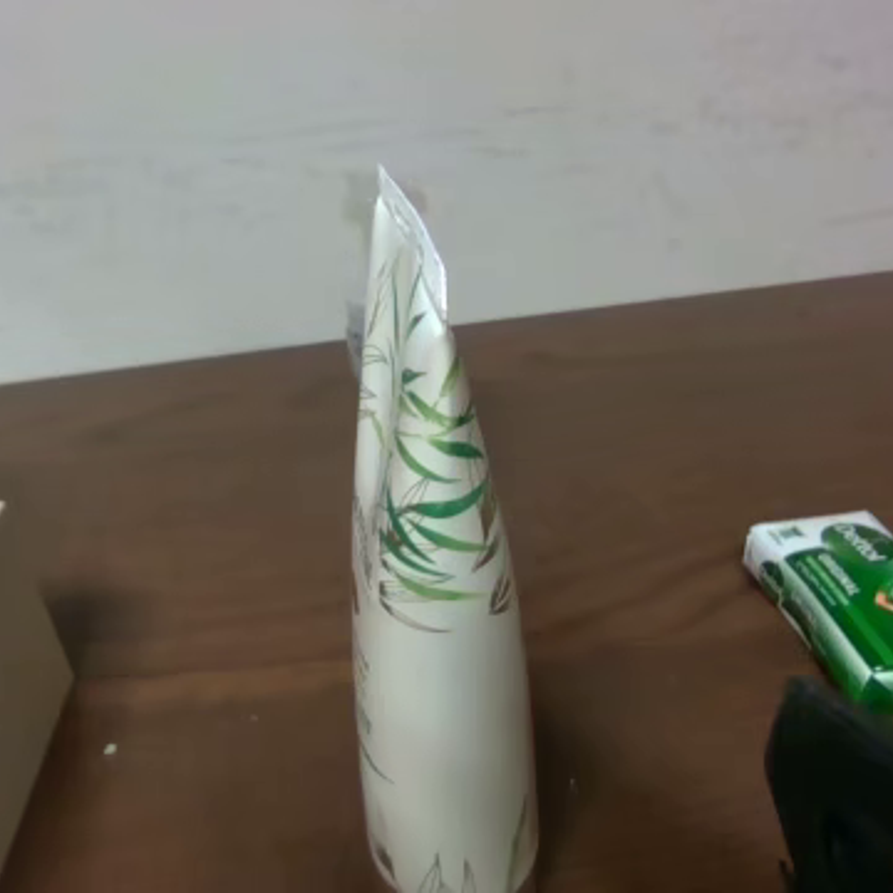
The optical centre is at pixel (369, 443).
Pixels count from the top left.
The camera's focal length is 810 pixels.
<question>Express the leaf-print tube's location in a fingertip-centered frame whose axes match the camera (x forward, y right, z down). Units: millimeters.</question>
<answer>81, 16, 12</answer>
